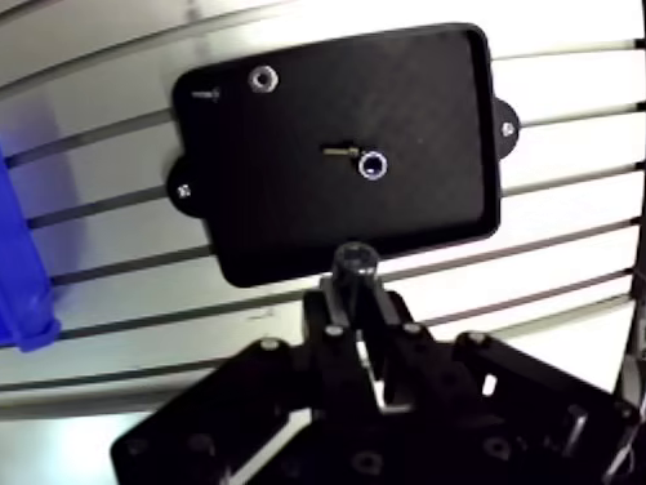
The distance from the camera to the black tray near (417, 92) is 30.6 cm.
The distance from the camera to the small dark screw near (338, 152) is 31.3 cm.
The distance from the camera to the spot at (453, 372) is 11.2 cm.
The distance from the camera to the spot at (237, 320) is 37.2 cm.
